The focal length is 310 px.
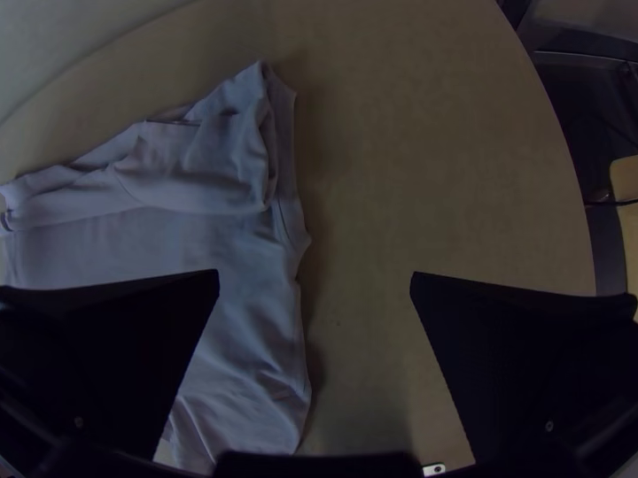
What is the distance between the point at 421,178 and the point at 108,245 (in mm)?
365

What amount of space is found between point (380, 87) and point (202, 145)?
0.626 feet

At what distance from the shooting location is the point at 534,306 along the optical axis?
0.171 ft

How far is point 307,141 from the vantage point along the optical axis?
0.288 metres

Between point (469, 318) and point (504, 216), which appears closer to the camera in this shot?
point (469, 318)

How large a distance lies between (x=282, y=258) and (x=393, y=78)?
216 millimetres

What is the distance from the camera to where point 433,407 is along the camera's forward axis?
252mm

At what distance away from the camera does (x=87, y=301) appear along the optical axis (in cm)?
4.8

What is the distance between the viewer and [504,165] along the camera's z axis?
0.848 ft

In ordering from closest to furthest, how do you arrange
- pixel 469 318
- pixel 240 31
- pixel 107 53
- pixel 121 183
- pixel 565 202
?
pixel 469 318 → pixel 565 202 → pixel 121 183 → pixel 240 31 → pixel 107 53

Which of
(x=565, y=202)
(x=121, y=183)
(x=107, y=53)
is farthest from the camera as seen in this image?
(x=107, y=53)

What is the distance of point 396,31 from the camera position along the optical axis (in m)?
0.284

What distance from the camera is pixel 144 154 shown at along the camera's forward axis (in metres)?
0.297

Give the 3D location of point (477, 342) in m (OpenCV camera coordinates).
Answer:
(0.041, 0.028, 0.069)

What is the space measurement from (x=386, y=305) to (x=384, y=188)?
10.8 centimetres

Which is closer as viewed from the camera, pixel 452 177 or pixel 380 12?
pixel 452 177

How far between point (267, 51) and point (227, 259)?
0.241 metres

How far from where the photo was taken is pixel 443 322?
0.286 feet

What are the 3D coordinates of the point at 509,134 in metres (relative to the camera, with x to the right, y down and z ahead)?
(0.201, -0.102, 0.259)

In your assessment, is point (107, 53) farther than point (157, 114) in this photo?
Yes

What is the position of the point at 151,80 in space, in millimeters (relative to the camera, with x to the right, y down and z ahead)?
(-228, -209, 325)

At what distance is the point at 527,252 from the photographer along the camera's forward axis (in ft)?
0.820

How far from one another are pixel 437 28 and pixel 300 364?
394 millimetres
